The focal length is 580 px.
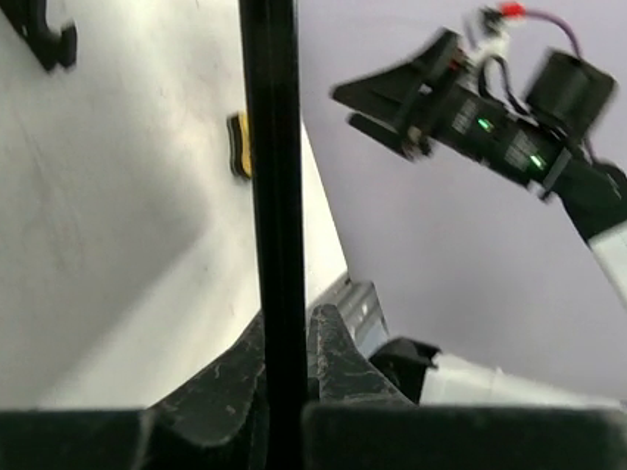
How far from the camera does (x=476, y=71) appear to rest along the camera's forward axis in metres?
0.54

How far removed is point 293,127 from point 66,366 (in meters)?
0.36

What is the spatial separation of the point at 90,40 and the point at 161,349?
0.25 metres

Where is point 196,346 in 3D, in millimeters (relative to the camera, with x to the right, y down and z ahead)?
(-101, 97, 502)

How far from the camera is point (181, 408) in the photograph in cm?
8.1

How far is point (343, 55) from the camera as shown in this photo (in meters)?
0.83

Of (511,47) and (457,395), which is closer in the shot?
(457,395)

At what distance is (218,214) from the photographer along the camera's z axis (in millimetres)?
579

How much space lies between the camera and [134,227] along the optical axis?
0.47 metres

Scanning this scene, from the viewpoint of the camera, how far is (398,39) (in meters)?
0.80

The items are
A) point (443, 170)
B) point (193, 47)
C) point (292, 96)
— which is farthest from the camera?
point (443, 170)

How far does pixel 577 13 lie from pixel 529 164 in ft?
1.07

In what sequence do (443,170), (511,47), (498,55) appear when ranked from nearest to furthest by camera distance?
(498,55), (511,47), (443,170)

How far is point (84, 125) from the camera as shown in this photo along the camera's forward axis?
0.44 meters

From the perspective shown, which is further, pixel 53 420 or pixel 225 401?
pixel 225 401

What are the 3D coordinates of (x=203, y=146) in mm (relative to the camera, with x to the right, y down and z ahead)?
(-109, -88, 580)

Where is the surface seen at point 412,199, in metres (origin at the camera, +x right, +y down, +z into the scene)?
(0.148, -0.052, 0.858)

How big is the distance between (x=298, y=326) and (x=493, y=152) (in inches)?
18.86

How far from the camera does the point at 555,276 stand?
81.3 centimetres

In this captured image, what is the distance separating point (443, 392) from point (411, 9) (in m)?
0.51

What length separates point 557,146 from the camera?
508 millimetres

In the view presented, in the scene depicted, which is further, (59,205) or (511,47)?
(511,47)

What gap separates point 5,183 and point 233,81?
0.34 metres
